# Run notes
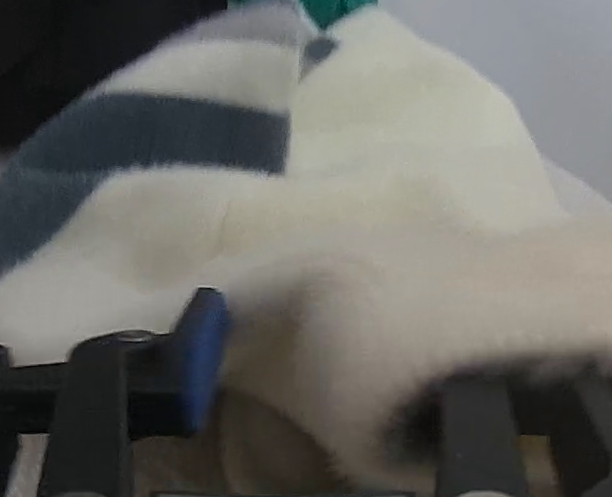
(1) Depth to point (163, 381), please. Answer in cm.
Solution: 9.6
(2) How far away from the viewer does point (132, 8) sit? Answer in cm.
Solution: 34.1
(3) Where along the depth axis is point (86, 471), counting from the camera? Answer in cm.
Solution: 7.0
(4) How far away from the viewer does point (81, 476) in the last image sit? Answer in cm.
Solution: 6.9
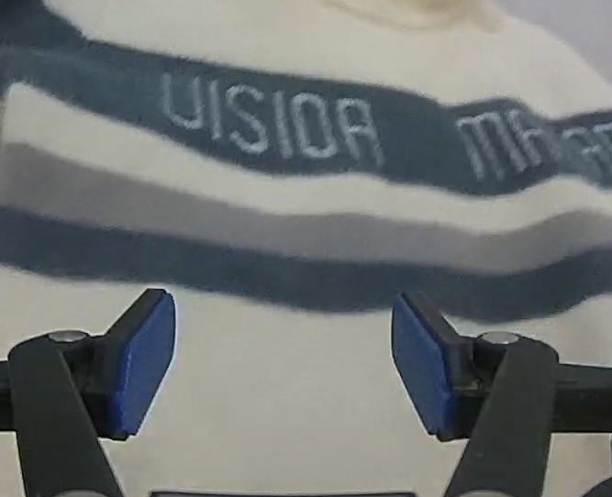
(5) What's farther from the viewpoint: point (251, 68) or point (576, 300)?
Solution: point (251, 68)
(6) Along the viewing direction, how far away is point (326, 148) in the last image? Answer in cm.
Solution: 38.4
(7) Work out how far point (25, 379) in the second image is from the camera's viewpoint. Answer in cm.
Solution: 9.1
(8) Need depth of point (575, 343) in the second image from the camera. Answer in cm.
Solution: 32.8
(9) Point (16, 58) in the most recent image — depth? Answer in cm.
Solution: 30.8
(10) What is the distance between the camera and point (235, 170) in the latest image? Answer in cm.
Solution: 34.6
